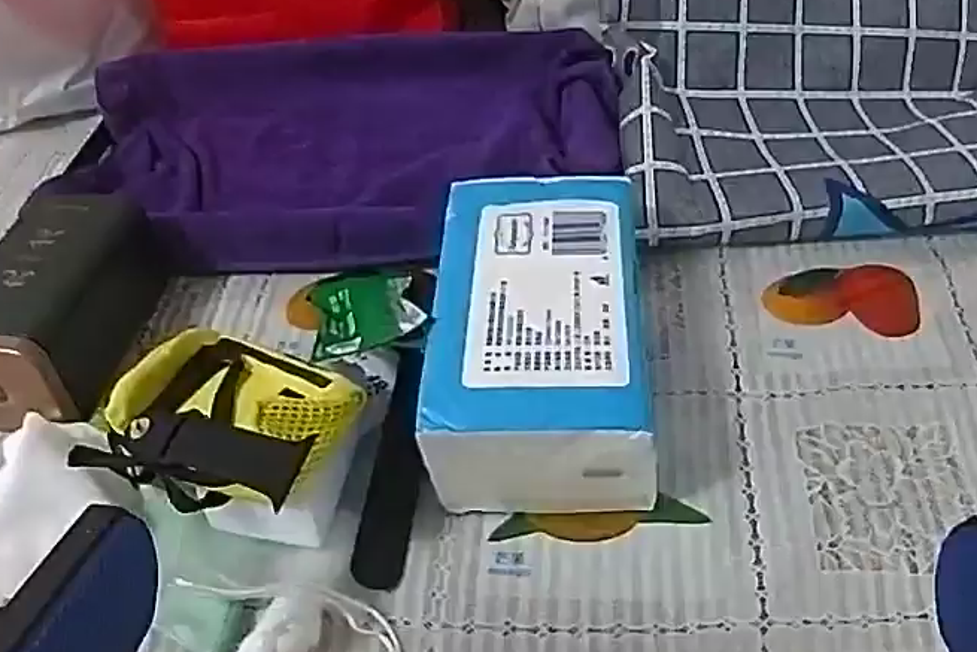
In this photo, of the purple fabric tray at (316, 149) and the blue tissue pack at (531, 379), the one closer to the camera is the blue tissue pack.
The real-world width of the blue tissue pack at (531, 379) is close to 8.6 cm.
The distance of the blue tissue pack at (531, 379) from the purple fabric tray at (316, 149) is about 29.6 cm.
